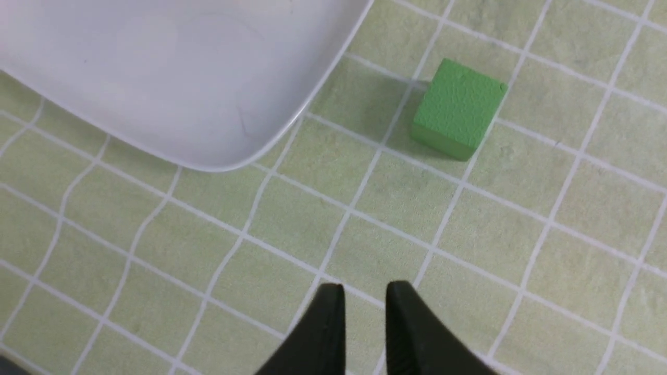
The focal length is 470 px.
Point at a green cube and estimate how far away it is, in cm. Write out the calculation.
Pixel: (464, 95)
Endpoints: (437, 149), (476, 71)
Size in the image = √((476 − 437)² + (149 − 71)²) = 87 px
Real size ≈ 4.3 cm
Depth = focal length × real size / size in the image = 470 × 4.3 / 87 = 23.2 cm
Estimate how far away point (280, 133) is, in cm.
24.5
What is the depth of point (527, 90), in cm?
26.2
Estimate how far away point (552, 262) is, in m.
0.249
